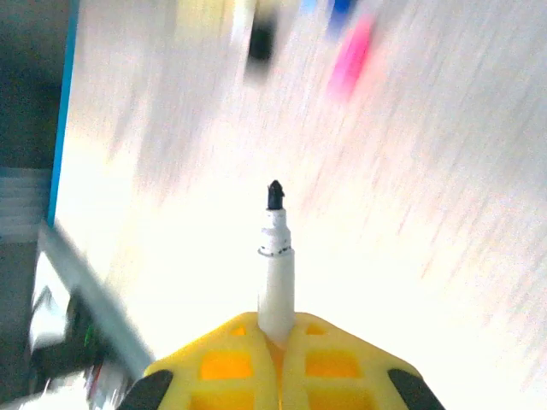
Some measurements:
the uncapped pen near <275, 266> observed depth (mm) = 77
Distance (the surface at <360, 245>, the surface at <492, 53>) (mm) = 113
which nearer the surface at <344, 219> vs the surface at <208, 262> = surface at <344, 219>
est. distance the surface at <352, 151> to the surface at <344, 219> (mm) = 40
